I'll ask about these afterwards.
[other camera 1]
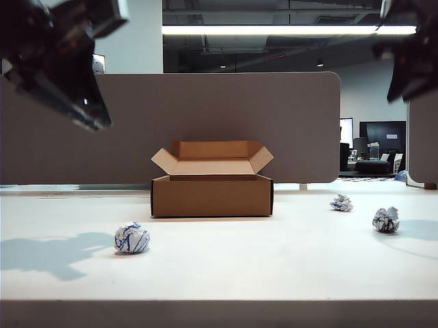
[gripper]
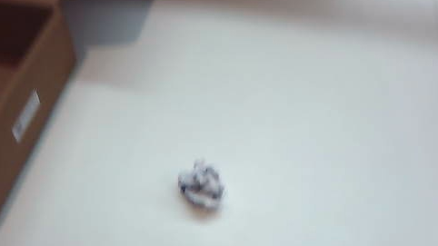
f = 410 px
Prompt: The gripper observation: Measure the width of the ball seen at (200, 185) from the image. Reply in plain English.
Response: About 30 mm across.

